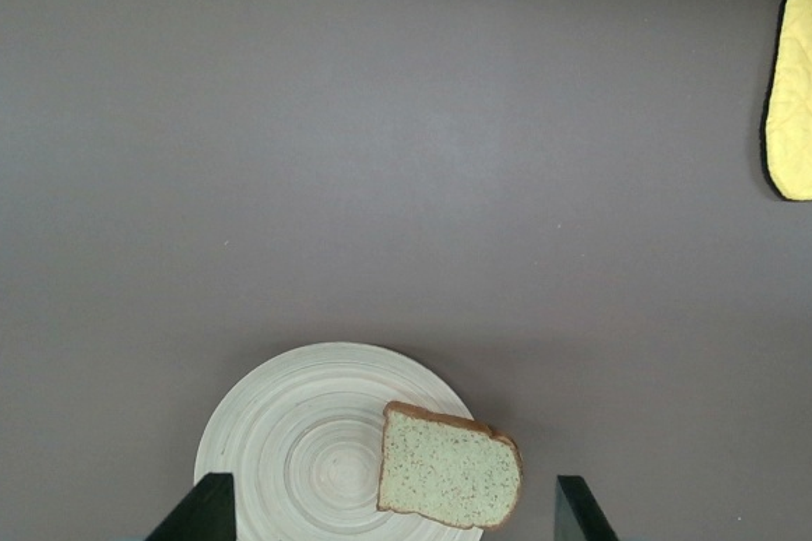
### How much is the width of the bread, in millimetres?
~128 mm

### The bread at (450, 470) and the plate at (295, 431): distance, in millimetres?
~163 mm

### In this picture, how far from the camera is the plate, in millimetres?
~543 mm

